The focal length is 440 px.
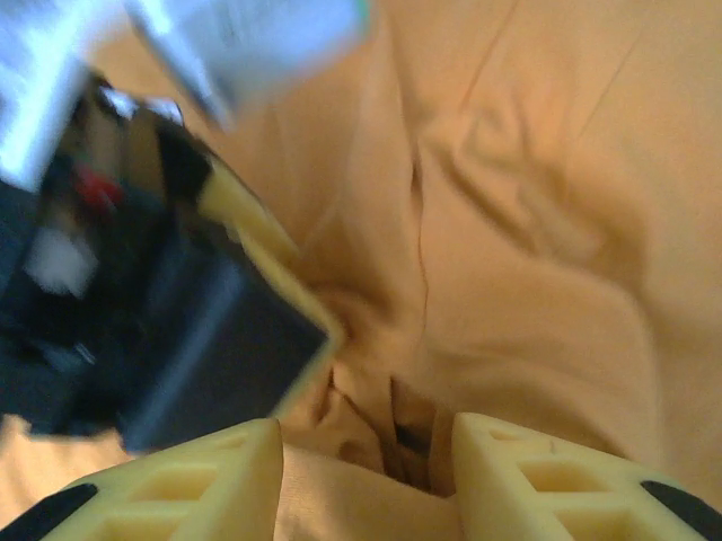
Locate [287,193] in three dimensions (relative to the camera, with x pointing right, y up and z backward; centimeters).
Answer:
(-3.3, 3.4, -19.0)

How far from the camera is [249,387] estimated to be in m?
0.109

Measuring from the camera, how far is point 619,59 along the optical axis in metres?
0.162

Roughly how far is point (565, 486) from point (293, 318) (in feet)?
0.209

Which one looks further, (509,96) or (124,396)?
(509,96)

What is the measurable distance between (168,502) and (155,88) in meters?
0.218

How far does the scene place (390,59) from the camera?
0.603 feet

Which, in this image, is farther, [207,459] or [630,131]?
[630,131]

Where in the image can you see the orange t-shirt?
(542,282)

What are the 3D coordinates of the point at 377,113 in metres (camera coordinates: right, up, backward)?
(0.006, 0.065, -0.180)

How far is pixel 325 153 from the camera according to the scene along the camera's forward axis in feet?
0.617

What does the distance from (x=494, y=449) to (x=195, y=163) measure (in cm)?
11.4

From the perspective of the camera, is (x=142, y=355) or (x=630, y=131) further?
(x=630, y=131)

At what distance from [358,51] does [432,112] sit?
0.045 metres

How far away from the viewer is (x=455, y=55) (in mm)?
180

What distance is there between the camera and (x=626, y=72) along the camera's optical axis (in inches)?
6.31

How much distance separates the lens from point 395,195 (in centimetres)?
16.9

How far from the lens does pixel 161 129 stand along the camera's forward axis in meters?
0.127
